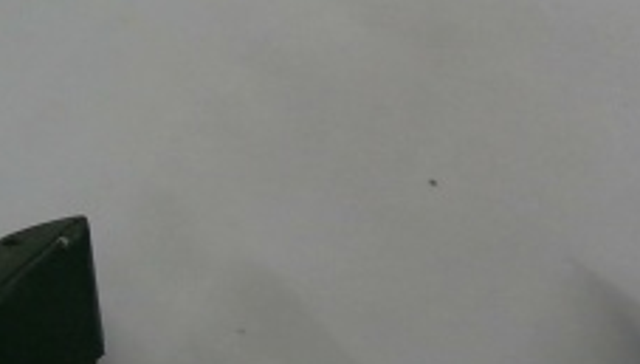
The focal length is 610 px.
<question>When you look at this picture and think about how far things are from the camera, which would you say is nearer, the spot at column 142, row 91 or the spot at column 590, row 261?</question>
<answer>The spot at column 590, row 261</answer>
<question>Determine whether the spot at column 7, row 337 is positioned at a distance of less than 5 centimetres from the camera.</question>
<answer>No</answer>
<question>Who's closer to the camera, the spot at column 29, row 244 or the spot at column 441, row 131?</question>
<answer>The spot at column 29, row 244</answer>
